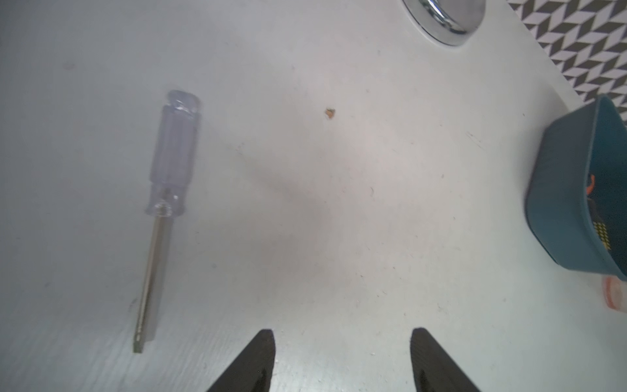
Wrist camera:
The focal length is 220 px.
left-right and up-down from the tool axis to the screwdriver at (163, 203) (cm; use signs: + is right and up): (-10.7, 2.5)
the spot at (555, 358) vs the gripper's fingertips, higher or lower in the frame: lower
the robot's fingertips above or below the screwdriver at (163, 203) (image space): below
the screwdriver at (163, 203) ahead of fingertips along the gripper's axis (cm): 6.5
